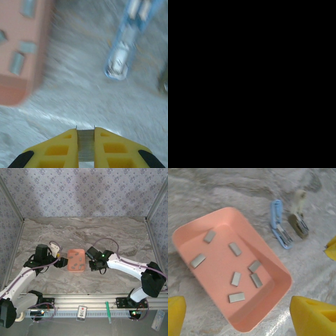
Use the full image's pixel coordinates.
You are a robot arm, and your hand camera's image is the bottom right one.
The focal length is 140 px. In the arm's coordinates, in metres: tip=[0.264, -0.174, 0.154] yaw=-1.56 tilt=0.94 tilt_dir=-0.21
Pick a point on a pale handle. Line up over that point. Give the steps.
Pale handle: at (299, 224)
Going straight down, the gripper lands at: (212, 312)
Error right in the picture ≈ 0.193 m
Error up in the picture ≈ 0.200 m
Picture right, in the arm's axes = (cos(yaw), sin(yaw)) = (cos(-1.56), sin(-1.56)) = (0.011, -1.000)
Picture up, in the arm's axes = (-sin(yaw), cos(yaw)) = (1.000, 0.011)
Move = error right × picture right + error up × picture up = 0.193 × (0.011, -1.000) + 0.200 × (1.000, 0.011) = (0.202, -0.191) m
New position = tip + move = (0.264, -0.174) + (0.202, -0.191) = (0.466, -0.365) m
Length of the move = √(0.202² + (-0.191)²) = 0.278 m
Already lined up (within 0.02 m)? 0.278 ≥ 0.02, so no
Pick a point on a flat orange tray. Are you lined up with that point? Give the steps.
Flat orange tray: at (269, 308)
Going straight down, the gripper lands at: (212, 312)
Error right in the picture ≈ 0.081 m
Error up in the picture ≈ 0.006 m
Picture right, in the arm's axes = (cos(yaw), sin(yaw)) = (cos(-1.56), sin(-1.56)) = (0.011, -1.000)
Picture up, in the arm's axes = (-sin(yaw), cos(yaw)) = (1.000, 0.011)
Move = error right × picture right + error up × picture up = 0.081 × (0.011, -1.000) + 0.006 × (1.000, 0.011) = (0.007, -0.081) m
New position = tip + move = (0.264, -0.174) + (0.007, -0.081) = (0.271, -0.255) m
Length of the move = √(0.007² + (-0.081)²) = 0.081 m
Lined up (within 0.02 m)? 0.081 ≥ 0.02, so no
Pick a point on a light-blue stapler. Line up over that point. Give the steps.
Light-blue stapler: at (278, 224)
Going straight down, the gripper lands at: (212, 312)
Error right in the picture ≈ 0.135 m
Error up in the picture ≈ 0.188 m
Picture right, in the arm's axes = (cos(yaw), sin(yaw)) = (cos(-1.56), sin(-1.56)) = (0.011, -1.000)
Picture up, in the arm's axes = (-sin(yaw), cos(yaw)) = (1.000, 0.011)
Move = error right × picture right + error up × picture up = 0.135 × (0.011, -1.000) + 0.188 × (1.000, 0.011) = (0.189, -0.133) m
New position = tip + move = (0.264, -0.174) + (0.189, -0.133) = (0.453, -0.307) m
Length of the move = √(0.189² + (-0.133)²) = 0.231 m
Already lined up (within 0.02 m)? 0.231 ≥ 0.02, so no
